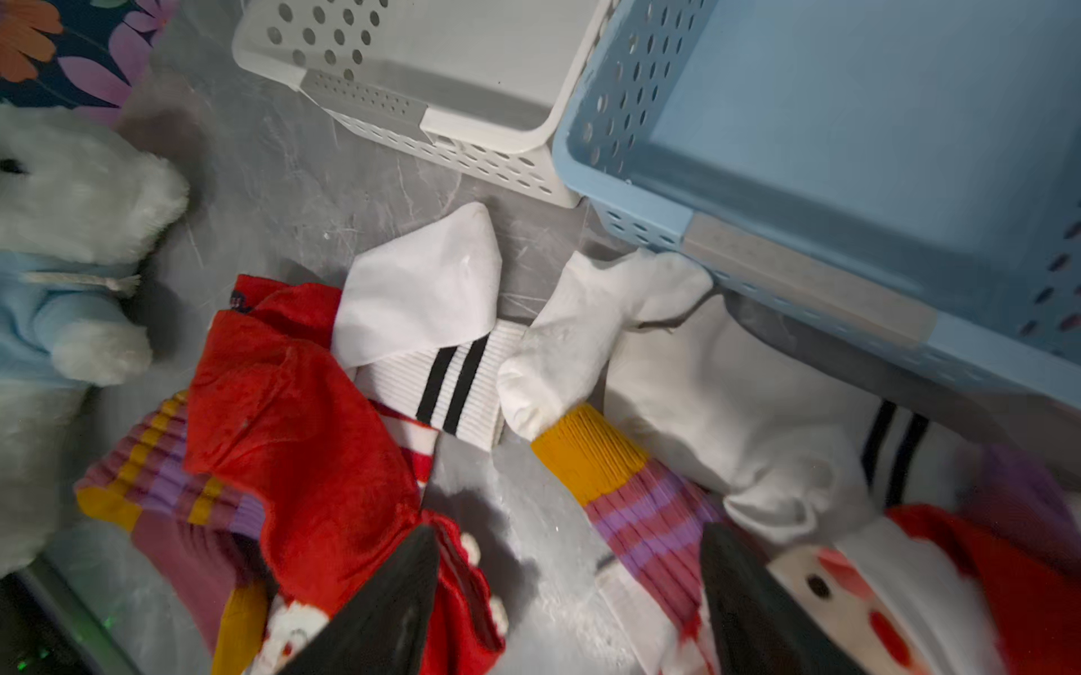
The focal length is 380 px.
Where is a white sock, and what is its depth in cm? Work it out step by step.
Position in the image: (647, 287)
Opposite edges: (499, 396), (663, 253)
Size in pixels = √((663 - 499)² + (396 - 253)²) = 218 px
Actual size ≈ 11.0 cm
Depth = focal length · actual size / size in pixels = 380 · 11.0 / 218 = 19.2 cm
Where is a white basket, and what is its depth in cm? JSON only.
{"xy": [448, 80], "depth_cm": 27.4}
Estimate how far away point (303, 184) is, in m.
0.296
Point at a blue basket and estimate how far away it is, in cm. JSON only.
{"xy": [839, 146], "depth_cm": 20.7}
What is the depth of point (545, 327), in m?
0.214
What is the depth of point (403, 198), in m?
0.273
